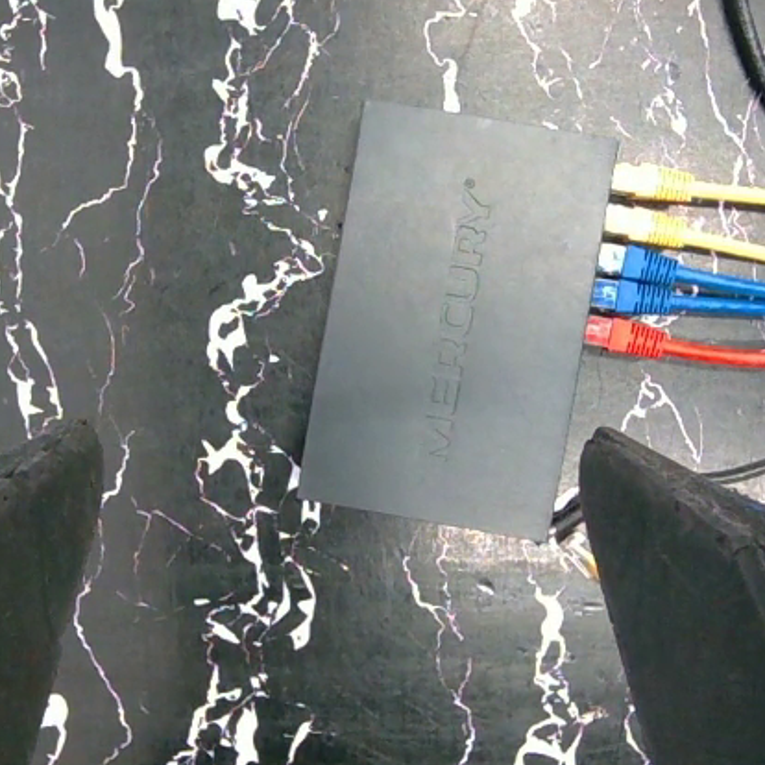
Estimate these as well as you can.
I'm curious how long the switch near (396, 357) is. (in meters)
0.156 m.
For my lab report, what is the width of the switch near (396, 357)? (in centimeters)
9.7 cm.
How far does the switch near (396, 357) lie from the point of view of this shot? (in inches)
12.2 in.
